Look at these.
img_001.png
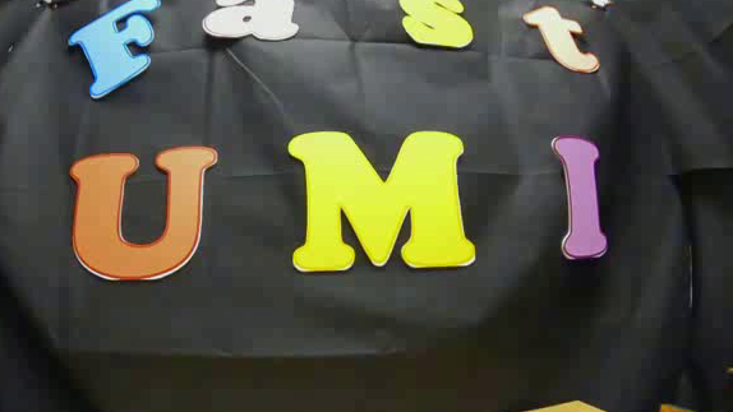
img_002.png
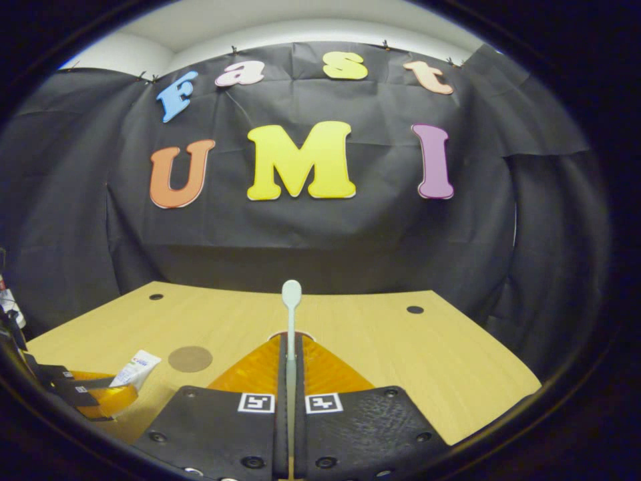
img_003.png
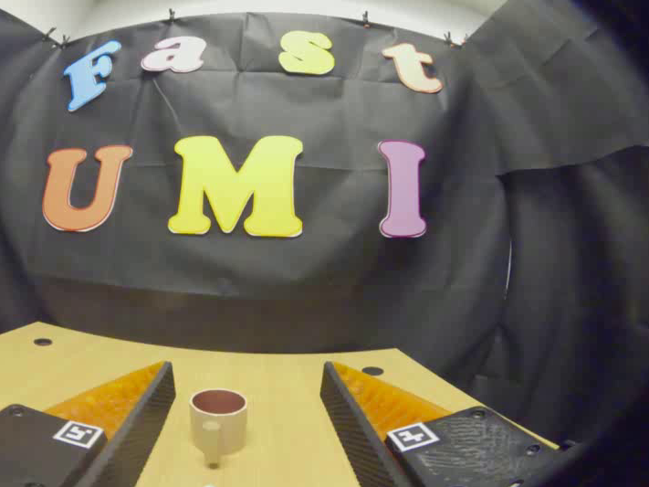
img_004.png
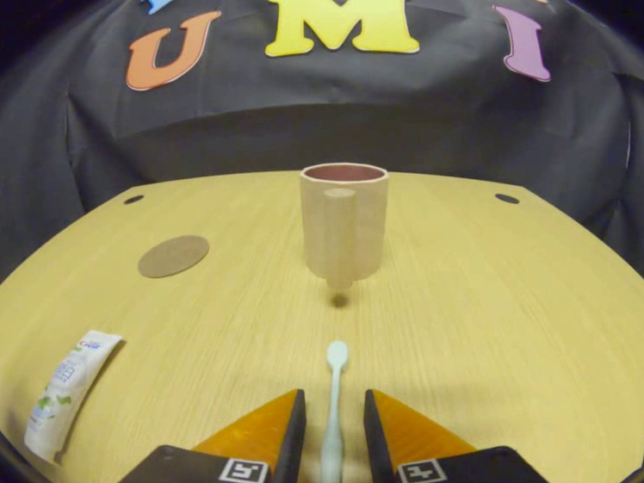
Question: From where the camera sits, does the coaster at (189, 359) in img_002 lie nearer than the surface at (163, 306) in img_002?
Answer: Yes

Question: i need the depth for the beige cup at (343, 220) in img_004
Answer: 8.2 inches

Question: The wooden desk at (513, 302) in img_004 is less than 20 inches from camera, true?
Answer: Yes

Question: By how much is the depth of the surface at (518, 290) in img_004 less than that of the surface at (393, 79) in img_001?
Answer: 23.5 inches

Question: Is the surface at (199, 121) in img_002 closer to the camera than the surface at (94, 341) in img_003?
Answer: No

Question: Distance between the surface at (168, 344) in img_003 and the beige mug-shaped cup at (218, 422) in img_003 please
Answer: 18.7 inches

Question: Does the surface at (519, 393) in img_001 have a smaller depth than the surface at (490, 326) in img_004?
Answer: No

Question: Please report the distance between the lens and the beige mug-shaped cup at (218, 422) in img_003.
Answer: 11.4 inches

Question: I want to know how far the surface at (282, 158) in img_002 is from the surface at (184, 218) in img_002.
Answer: 17.0 inches

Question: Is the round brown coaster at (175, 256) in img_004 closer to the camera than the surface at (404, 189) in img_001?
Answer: Yes

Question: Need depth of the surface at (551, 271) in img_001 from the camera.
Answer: 30.4 inches

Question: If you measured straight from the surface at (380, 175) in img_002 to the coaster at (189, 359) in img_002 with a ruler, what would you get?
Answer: 30.5 inches

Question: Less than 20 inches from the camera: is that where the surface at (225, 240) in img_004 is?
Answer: Yes

